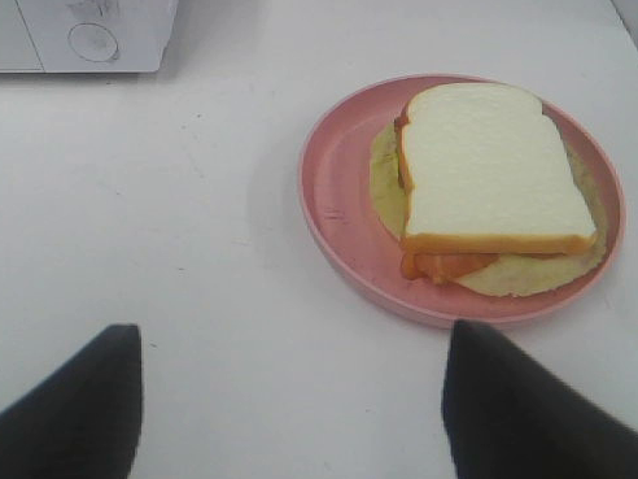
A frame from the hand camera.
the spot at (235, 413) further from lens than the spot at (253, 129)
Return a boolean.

False

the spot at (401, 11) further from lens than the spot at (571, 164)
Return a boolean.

True

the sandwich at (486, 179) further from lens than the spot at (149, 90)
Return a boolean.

False

